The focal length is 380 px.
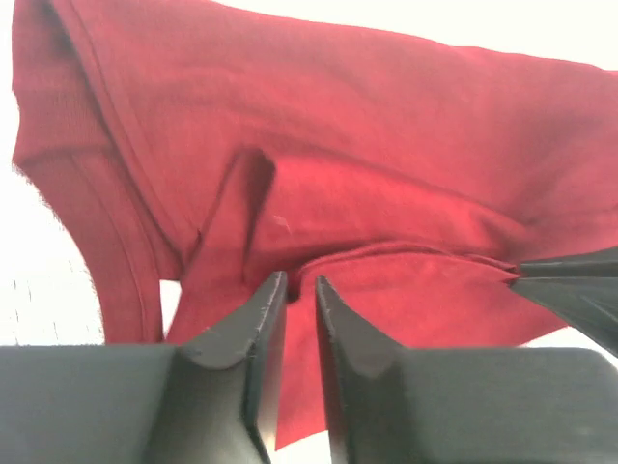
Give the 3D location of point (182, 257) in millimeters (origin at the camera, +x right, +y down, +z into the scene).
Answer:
(-52, 10, 165)

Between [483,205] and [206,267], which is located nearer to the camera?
[206,267]

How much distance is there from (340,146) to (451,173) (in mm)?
85

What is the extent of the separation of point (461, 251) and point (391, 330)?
0.07m

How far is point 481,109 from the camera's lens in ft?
0.75

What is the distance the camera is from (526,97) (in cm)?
24.3

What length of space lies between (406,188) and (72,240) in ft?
0.52

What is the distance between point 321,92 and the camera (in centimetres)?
17.5

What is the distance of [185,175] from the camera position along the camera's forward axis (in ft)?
0.51

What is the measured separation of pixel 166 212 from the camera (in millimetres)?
157

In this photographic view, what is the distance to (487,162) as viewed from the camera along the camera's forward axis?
246 millimetres

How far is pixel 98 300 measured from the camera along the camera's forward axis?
159mm

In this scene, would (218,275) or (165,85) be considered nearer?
(165,85)

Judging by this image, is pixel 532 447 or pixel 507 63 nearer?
pixel 532 447

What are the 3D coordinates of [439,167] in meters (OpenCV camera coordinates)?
(0.083, -0.041, 0.226)

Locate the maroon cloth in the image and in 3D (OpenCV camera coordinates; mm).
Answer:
(406, 213), at (57, -12, 206)

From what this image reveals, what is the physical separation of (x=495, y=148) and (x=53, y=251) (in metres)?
0.25

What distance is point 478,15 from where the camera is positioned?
0.663ft
